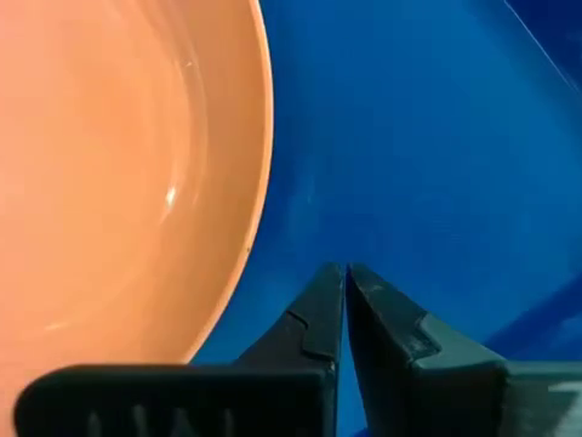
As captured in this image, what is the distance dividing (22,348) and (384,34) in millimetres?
187

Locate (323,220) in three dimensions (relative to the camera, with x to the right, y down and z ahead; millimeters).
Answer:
(13, 1, 159)

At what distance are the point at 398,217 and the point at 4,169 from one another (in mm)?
154

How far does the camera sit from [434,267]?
0.157m

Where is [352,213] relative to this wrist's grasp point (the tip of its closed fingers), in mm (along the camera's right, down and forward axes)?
(8, -20, 49)

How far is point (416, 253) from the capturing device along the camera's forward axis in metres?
0.157

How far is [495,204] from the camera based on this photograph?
0.154m

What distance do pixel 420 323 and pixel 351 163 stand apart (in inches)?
3.77

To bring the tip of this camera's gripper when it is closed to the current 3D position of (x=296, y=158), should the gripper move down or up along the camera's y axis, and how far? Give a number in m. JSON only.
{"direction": "up", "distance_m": 0.042}

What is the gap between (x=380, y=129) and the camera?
0.154 meters

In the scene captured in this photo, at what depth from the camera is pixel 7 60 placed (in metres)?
0.152

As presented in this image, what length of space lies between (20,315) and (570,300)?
21.7 cm

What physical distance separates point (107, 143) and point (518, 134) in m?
0.158

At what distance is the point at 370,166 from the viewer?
15.5 centimetres

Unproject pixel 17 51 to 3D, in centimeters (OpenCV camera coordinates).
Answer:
(-10.2, -6.2, 15.2)

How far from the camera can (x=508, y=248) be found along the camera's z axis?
6.10 inches

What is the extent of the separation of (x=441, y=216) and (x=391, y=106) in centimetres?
4.8

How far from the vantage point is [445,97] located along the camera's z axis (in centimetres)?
15.0

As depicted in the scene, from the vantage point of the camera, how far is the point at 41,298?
16.0 centimetres

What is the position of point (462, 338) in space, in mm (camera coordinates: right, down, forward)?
(29, 20, 64)

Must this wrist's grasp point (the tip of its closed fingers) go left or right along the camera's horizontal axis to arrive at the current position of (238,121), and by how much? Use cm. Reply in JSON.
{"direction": "left", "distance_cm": 3.5}

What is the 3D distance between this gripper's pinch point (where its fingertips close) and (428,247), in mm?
62
